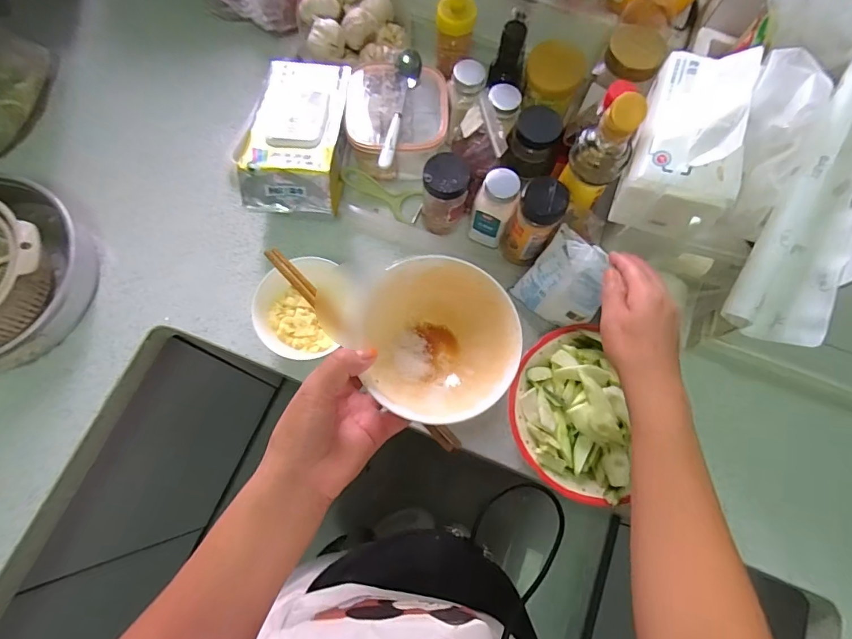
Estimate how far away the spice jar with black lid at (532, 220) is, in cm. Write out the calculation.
Opposite edges: (556, 179), (512, 262)
Real size: about 11.9 cm
Size in the image = sqrt((556 - 512)^2 + (262 - 179)^2) = 94 px
Focal length: about 450 px
Depth = focal length * real size / size in the image = 450 * 11.9 / 94 = 57.0 cm
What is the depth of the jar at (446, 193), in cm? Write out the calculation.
Opposite edges: (445, 152), (445, 235)
Real size: about 11.1 cm
Size in the image = 235 - 152 = 83 px
Depth = focal length * real size / size in the image = 450 * 11.1 / 83 = 60.2 cm
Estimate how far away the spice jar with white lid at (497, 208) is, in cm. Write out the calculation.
Opposite edges: (510, 169), (477, 242)
Real size: about 10.6 cm
Size in the image = sqrt((510 - 477)^2 + (242 - 169)^2) = 80 px
Depth = focal length * real size / size in the image = 450 * 10.6 / 80 = 59.6 cm
